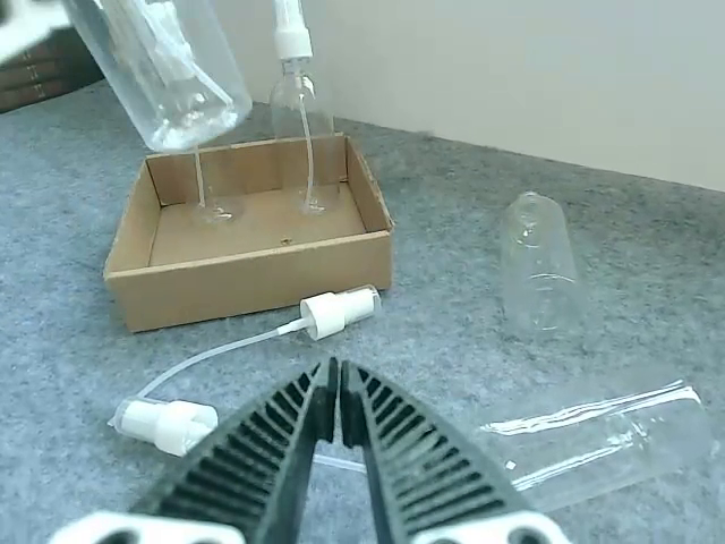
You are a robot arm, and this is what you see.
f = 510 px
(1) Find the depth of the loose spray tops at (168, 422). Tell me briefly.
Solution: It's roughly 21.6 centimeters from the lens.
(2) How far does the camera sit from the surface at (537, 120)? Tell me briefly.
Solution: Close to 42.4 centimeters.
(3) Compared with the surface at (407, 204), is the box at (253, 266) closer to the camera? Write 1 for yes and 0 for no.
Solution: 1
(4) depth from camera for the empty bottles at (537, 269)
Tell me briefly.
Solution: The depth is 31.0 centimeters.
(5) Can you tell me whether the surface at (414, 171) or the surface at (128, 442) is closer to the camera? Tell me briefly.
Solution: Should be the surface at (128, 442).
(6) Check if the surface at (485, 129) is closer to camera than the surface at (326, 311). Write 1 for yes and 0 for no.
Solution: 0
